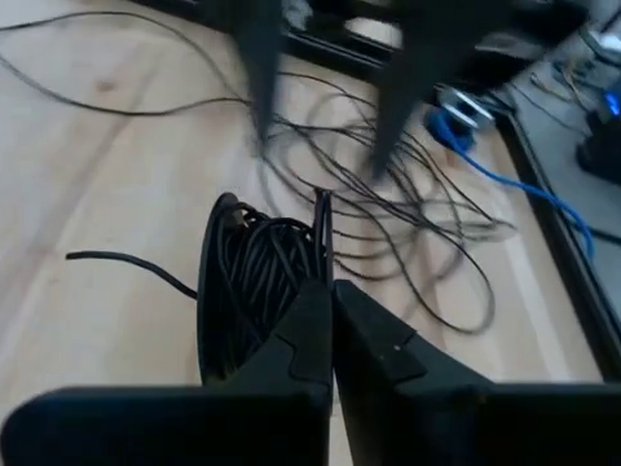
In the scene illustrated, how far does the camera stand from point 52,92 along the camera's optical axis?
319 millimetres

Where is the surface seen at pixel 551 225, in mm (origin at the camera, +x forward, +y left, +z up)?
(428, -240, 7)

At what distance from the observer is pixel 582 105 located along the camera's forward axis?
296.5 centimetres

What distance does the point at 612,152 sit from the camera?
7.680 ft

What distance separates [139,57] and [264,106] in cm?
31.4

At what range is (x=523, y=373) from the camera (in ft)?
1.02

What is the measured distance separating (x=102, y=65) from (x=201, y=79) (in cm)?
8.8

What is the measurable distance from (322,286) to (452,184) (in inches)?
14.28

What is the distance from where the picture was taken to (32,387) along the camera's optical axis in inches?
7.74

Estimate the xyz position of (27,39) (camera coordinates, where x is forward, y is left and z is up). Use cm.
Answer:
(34.6, 24.7, 16.9)

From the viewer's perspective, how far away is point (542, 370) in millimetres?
320

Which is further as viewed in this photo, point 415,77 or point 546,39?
point 546,39

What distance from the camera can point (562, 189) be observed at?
2.19 meters

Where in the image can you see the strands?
(393, 206)

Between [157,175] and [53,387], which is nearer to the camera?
[53,387]

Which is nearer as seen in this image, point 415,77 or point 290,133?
point 415,77

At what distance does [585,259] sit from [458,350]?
0.18 meters

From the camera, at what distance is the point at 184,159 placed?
1.065 ft

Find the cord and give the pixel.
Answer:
(256,291)
